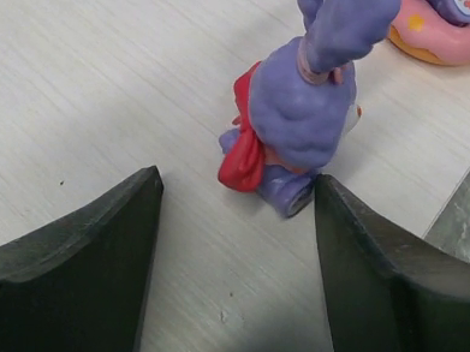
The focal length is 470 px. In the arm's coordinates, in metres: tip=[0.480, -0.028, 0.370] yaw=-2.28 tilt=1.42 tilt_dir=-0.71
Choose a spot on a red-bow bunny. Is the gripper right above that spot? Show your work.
Red-bow bunny: at (308, 96)
Where the gripper would land: (235, 183)
Error right in the picture ≈ 0.017 m
Error up in the picture ≈ 0.004 m
Picture right, in the arm's axes = (cos(yaw), sin(yaw)) = (cos(-2.28), sin(-2.28)) = (-0.651, -0.759)
Picture up, in the arm's axes = (-sin(yaw), cos(yaw)) = (0.759, -0.651)
Move = error right × picture right + error up × picture up = 0.017 × (-0.651, -0.759) + 0.004 × (0.759, -0.651) = (-0.008, -0.016) m
Target = tip + move = (0.480, -0.028) + (-0.008, -0.016) = (0.472, -0.044) m
Length of the move = √((-0.008)² + (-0.016)²) = 0.018 m
Lined up (within 0.02 m)? 0.018 < 0.02, so yes
